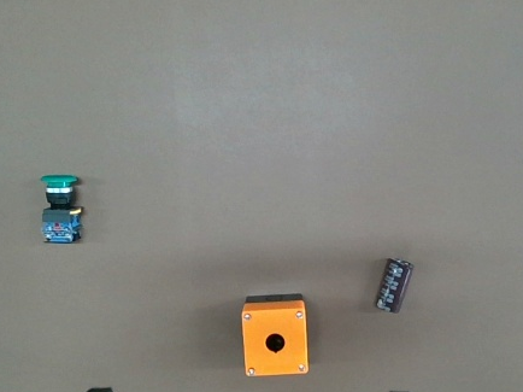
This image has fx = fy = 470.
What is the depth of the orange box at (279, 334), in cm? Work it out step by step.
Actual size ≈ 7.1 cm
Endpoints: (243, 336), (306, 333)
Size in pixels = √((306 − 243)² + (336 − 333)²) = 63 px
Depth = focal length × actual size / size in pixels = 470 × 7.1 / 63 = 53.0 cm
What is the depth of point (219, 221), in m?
0.57
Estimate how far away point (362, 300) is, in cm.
58.7
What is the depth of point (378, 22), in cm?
53.2
